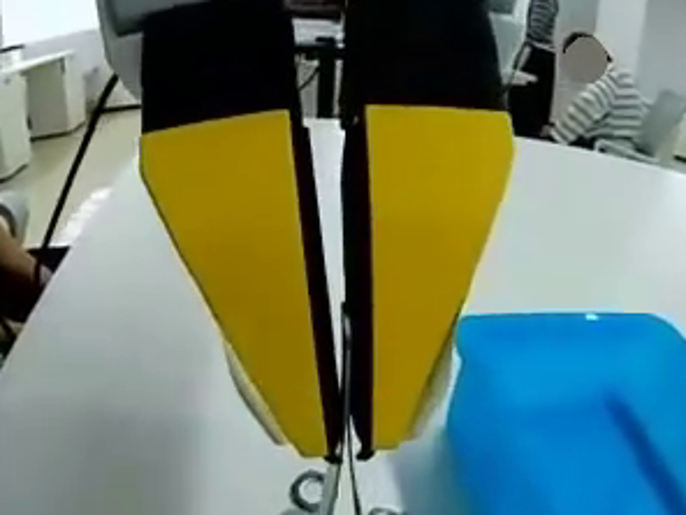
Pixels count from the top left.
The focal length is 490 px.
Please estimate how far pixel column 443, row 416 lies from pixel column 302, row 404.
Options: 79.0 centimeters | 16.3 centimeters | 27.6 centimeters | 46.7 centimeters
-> 16.3 centimeters
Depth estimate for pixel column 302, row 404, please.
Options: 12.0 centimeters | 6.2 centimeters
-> 6.2 centimeters
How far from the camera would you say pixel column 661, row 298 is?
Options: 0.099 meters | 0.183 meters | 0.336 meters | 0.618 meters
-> 0.336 meters
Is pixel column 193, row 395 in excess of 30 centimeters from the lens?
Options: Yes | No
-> No
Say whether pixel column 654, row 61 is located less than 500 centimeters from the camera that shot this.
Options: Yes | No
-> Yes
